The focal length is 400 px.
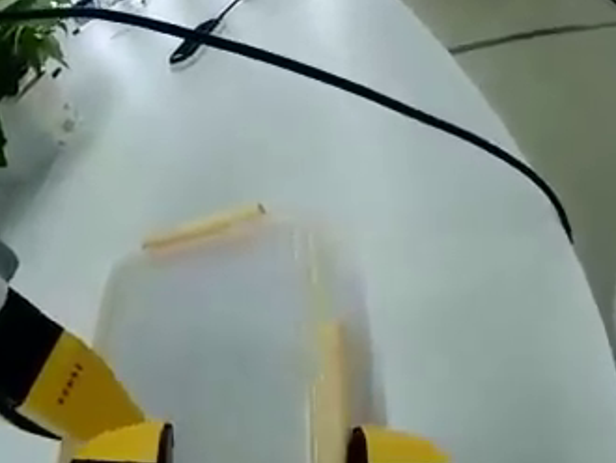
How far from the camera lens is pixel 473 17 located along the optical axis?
1.80 metres

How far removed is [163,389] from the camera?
8.30 inches

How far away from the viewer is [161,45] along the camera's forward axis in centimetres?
61.7

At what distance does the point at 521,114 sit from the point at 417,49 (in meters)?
1.23

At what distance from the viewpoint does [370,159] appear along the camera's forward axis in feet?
0.88

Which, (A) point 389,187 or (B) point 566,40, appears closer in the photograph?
(A) point 389,187

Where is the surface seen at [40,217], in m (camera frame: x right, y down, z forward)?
(-0.327, -0.020, 0.406)

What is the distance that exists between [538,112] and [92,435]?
5.287 feet

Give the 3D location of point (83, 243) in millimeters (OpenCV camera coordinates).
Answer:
(-213, 10, 332)

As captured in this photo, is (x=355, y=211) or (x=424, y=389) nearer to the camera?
(x=424, y=389)

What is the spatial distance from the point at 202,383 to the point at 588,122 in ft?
5.18

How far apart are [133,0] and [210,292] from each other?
1.42 metres

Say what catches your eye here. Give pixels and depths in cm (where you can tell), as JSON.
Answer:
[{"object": "white table", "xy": [473, 288], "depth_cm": 19.1}, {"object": "clear plastic container", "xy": [223, 400]}, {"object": "black cable", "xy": [420, 116]}, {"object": "yellow latch", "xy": [210, 230], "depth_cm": 27.7}]

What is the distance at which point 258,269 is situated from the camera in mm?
243

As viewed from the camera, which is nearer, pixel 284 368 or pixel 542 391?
pixel 542 391

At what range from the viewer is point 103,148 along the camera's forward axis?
1.445ft

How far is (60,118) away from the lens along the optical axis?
0.46 metres

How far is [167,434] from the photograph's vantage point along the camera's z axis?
9.0 cm
